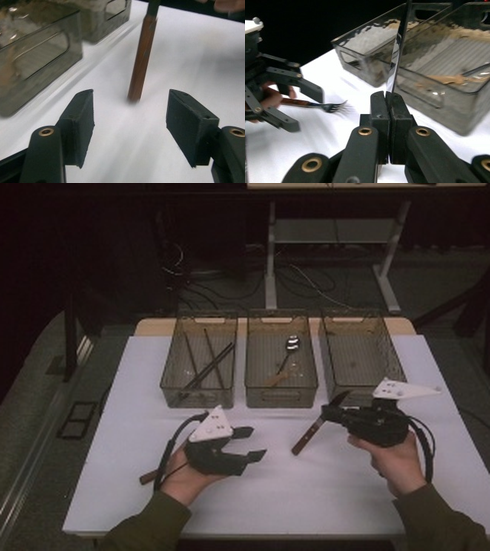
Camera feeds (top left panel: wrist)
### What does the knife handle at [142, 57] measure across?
0.014 m

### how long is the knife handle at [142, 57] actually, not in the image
0.103 m

